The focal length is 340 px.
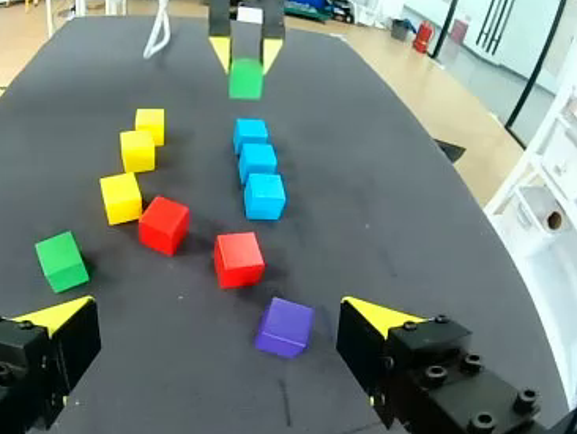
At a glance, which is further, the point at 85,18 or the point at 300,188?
the point at 85,18

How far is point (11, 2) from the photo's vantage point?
256.5cm

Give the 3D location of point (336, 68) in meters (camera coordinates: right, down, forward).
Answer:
(0.104, -0.291, 0.615)

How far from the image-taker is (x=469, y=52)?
11.369ft

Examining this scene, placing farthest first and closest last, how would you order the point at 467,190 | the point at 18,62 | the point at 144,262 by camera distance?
the point at 18,62 > the point at 467,190 > the point at 144,262

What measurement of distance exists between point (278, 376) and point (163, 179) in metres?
0.210

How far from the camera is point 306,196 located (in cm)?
34.2

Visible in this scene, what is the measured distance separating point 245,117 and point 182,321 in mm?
278

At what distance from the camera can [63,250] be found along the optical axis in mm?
194

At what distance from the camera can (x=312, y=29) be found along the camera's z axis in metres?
3.389

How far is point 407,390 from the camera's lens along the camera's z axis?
0.070 m

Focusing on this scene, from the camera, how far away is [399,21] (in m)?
4.074

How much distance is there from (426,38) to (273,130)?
4.601m

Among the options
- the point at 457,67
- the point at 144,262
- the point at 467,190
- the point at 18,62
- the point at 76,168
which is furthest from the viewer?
the point at 457,67

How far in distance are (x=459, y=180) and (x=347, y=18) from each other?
4491mm

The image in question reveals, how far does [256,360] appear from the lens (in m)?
0.220

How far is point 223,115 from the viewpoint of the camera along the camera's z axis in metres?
0.402

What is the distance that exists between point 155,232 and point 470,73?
4448 mm

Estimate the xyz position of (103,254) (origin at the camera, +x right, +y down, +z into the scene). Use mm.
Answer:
(-145, 33, 235)

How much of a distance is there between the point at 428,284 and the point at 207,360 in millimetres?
217

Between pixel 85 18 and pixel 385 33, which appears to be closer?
pixel 85 18

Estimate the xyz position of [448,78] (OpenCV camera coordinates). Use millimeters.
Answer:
(2056, -1631, 3543)

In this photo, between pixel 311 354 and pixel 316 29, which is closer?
pixel 311 354
